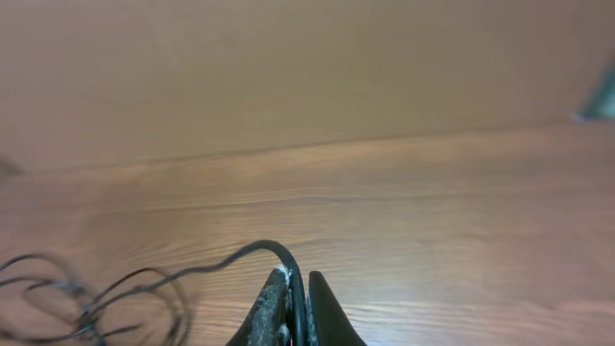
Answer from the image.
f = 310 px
Distance of the spot at (x=138, y=228) relative to the spot at (x=472, y=333) (centimeters)?
70.0 centimetres

Depth of the spot at (x=16, y=325) from the viewer (centimeters)?
63.1 centimetres

Please give distance of the spot at (x=163, y=160) from the spot at (x=541, y=114). In centimeters, please.
92.3 centimetres

How far off is the spot at (x=163, y=160) from whoever took this picture (centimeters)?
86.6 centimetres

Taking depth into account, what's the distance between the spot at (x=16, y=325) and the spot at (x=252, y=160) (centimeters)?
59.0 centimetres

What is the distance between the camera and the spot at (x=472, y=333) (centimeters)?
45.7 centimetres

How far is the spot at (x=541, y=114) from me, looking through this camera (centimeters)?
65.4 centimetres

Next: the spot at (x=559, y=246) or the spot at (x=252, y=160), which is closer to the camera?
The spot at (x=559, y=246)

